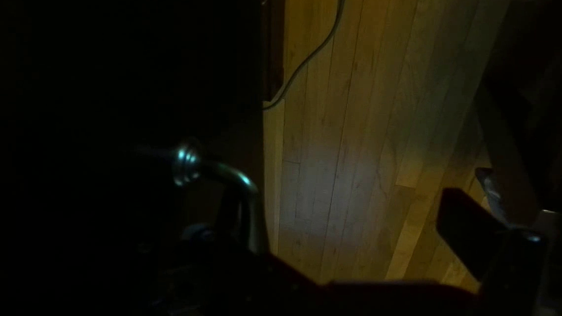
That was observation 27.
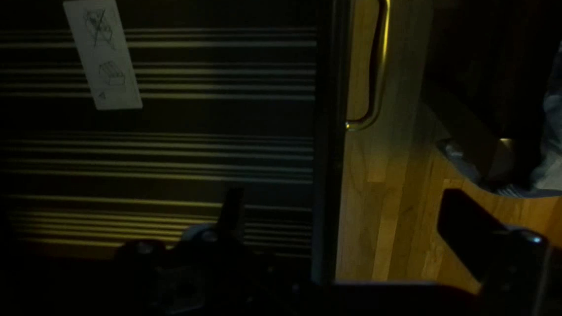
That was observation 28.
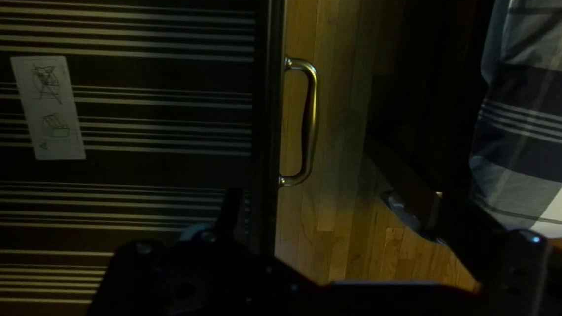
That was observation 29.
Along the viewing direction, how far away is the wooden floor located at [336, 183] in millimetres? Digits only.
1249

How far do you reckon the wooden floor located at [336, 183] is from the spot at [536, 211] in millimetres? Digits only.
685

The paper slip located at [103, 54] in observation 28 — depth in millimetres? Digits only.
326

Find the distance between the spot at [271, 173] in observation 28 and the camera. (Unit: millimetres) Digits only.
367

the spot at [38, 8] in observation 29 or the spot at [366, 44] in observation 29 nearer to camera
spot at [38, 8] in observation 29

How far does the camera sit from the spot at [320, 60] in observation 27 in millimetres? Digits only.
1010

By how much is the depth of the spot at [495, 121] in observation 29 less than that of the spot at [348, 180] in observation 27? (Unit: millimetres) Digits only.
623

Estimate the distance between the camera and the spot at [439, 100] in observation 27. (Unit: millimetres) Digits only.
973

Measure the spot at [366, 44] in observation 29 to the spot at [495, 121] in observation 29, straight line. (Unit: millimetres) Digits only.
607

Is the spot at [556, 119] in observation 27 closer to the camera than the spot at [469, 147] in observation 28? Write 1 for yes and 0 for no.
1

